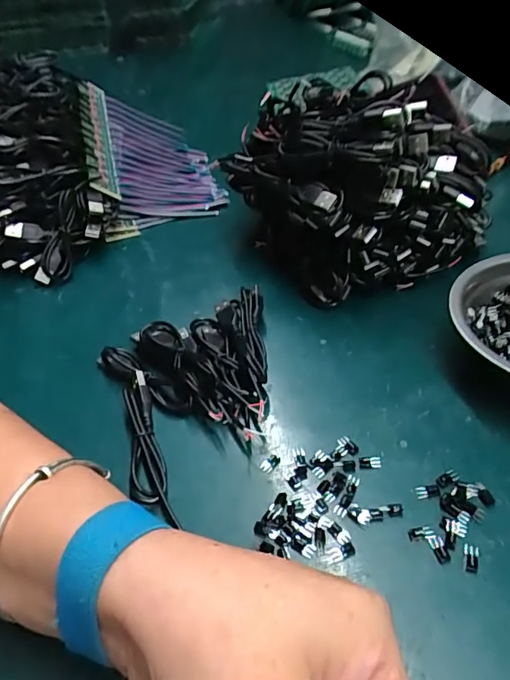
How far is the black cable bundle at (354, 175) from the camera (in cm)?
42.0
